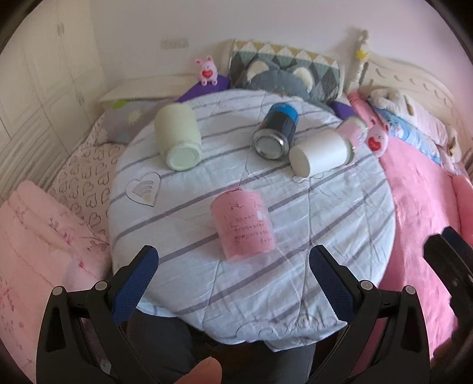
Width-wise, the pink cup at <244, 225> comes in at 2.2 in.
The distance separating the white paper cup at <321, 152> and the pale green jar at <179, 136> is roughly 8.3 in.
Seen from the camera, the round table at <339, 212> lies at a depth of 9.5 in.
